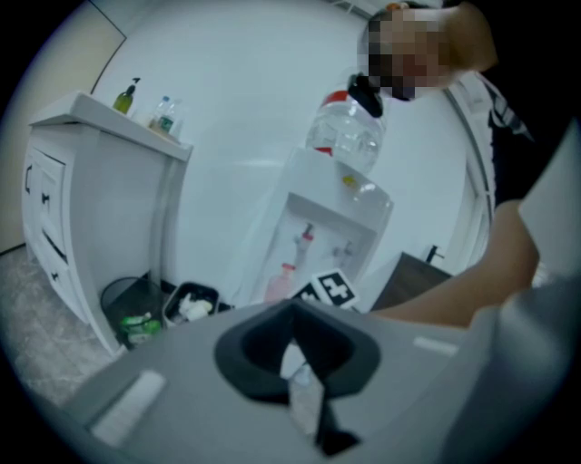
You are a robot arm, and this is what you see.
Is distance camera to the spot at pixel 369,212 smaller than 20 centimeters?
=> No.
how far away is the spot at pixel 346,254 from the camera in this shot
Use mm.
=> About 333 millimeters.
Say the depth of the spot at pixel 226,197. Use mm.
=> About 548 millimeters.
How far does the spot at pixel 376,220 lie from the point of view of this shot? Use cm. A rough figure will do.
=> About 31 centimeters.
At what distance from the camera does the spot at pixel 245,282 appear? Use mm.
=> About 297 millimeters.
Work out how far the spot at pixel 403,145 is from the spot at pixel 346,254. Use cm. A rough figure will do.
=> About 88 centimeters.
